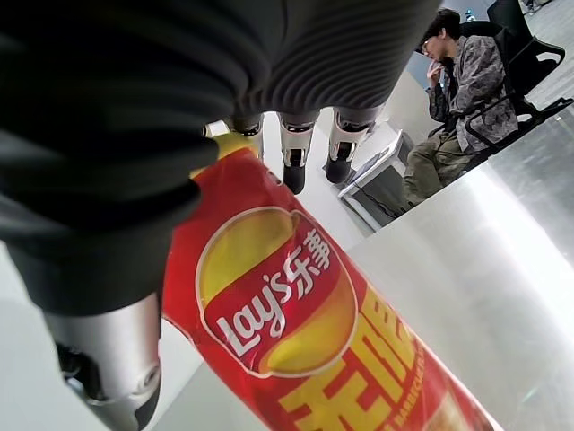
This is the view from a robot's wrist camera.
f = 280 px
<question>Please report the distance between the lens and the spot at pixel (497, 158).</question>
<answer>Maybe 46.0 centimetres.</answer>
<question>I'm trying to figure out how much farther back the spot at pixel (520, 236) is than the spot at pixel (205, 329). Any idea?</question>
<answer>About 18.9 centimetres.</answer>
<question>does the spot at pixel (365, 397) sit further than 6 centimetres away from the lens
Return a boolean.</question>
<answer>true</answer>
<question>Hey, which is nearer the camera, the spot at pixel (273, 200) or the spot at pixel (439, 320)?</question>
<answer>The spot at pixel (273, 200) is the nearer one.</answer>
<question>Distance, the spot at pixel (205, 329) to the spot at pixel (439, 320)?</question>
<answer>The distance is about 27.0 centimetres.</answer>
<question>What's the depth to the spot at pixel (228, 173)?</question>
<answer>Maybe 10.1 centimetres.</answer>
